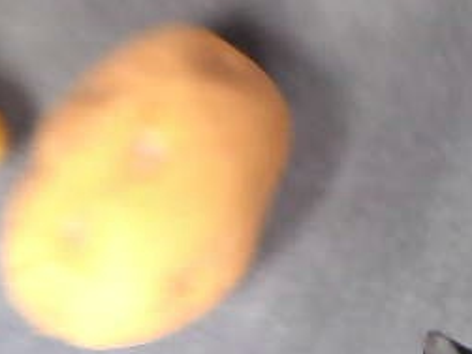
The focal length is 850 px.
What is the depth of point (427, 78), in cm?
24.6
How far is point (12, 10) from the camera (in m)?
0.279
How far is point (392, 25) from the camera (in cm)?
24.9
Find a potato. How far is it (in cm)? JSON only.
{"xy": [138, 209], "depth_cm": 20.6}
